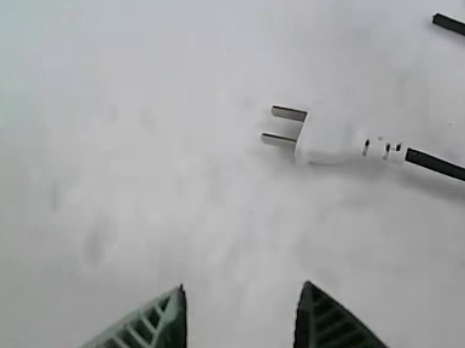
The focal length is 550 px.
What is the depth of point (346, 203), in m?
0.181
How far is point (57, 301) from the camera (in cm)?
17.8
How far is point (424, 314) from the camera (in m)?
0.167
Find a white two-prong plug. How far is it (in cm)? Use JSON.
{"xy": [325, 140], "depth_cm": 18.0}
